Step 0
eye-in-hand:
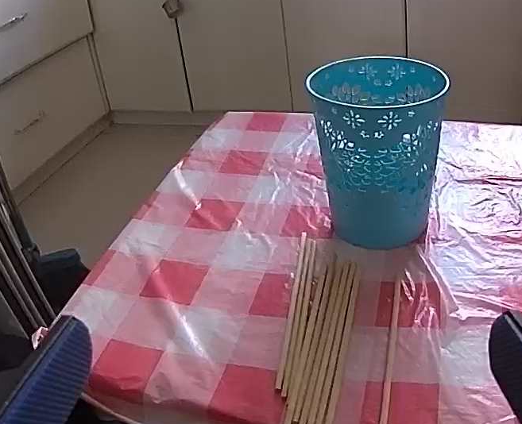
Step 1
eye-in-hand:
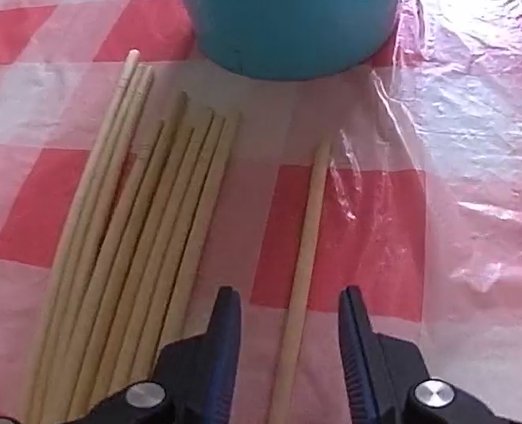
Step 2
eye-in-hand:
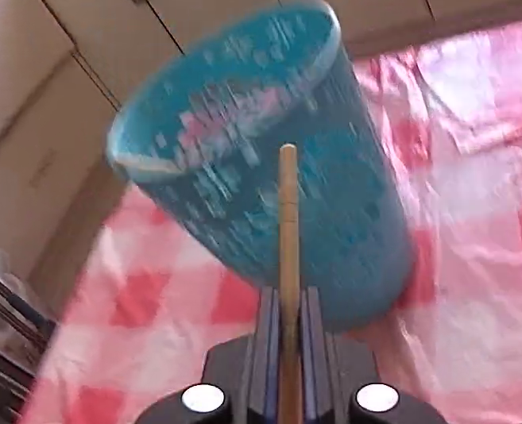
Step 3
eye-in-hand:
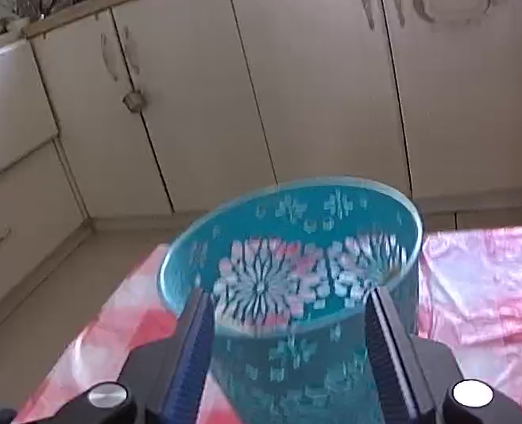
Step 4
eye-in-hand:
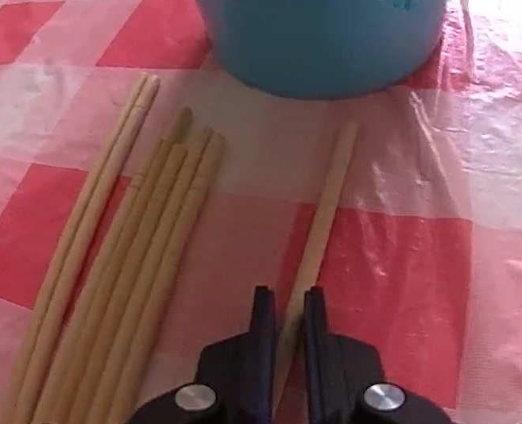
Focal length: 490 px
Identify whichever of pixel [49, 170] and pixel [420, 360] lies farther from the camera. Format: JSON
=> {"result": "pixel [49, 170]"}
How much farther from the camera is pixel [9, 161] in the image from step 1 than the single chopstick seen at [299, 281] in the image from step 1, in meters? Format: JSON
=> {"result_m": 0.049}
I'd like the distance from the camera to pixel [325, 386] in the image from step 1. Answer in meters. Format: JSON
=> {"result_m": 0.137}
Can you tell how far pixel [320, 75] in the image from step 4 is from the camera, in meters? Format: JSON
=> {"result_m": 0.167}
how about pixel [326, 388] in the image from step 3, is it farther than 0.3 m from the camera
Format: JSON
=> {"result": false}
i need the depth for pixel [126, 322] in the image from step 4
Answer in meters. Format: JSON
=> {"result_m": 0.139}
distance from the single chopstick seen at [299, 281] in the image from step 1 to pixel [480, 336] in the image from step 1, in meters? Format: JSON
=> {"result_m": 0.060}
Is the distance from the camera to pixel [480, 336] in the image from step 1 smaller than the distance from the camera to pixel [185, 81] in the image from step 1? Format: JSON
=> {"result": true}
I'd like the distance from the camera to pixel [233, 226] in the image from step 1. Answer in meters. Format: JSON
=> {"result_m": 0.173}
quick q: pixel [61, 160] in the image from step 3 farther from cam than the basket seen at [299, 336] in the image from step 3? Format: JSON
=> {"result": true}
